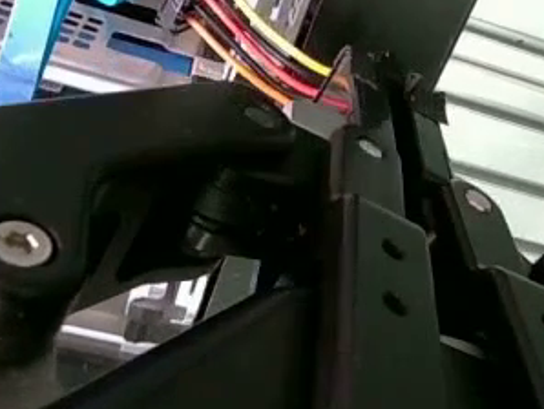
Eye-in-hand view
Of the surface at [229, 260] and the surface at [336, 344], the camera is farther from the surface at [229, 260].
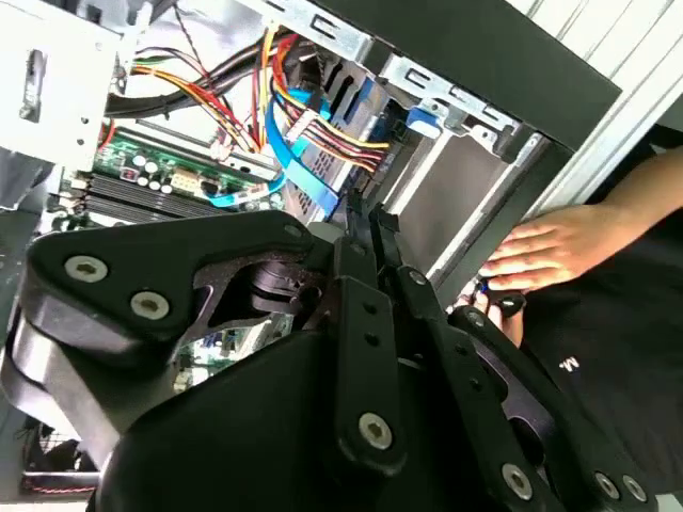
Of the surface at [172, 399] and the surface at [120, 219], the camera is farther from the surface at [120, 219].
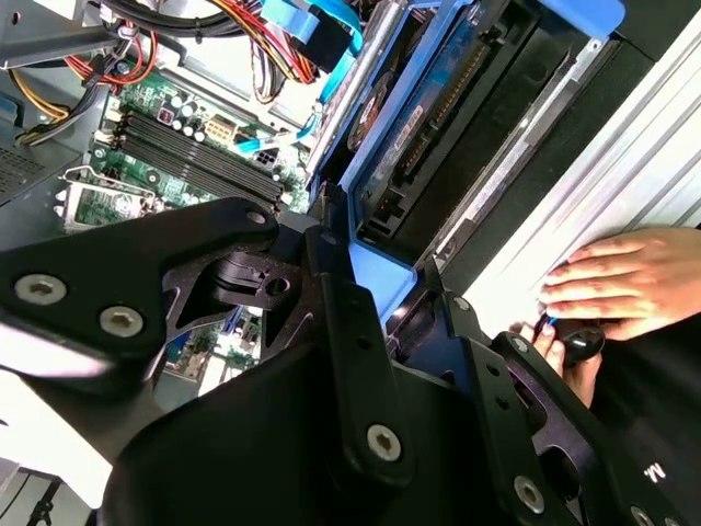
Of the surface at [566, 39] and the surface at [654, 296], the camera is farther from the surface at [654, 296].
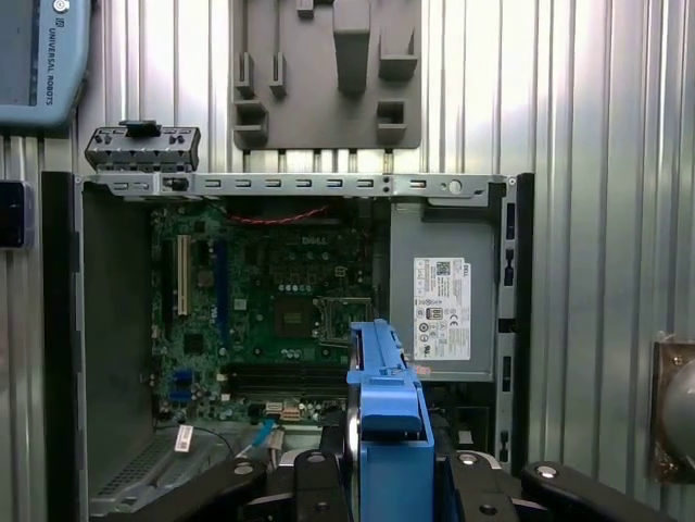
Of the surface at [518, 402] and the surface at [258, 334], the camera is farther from the surface at [258, 334].
